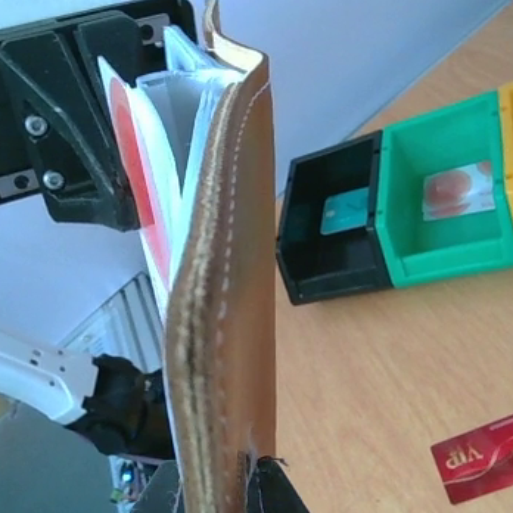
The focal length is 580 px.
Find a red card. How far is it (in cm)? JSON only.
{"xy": [500, 454], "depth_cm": 46.5}
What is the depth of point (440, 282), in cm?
58.6
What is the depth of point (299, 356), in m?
0.645
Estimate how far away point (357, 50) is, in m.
0.813
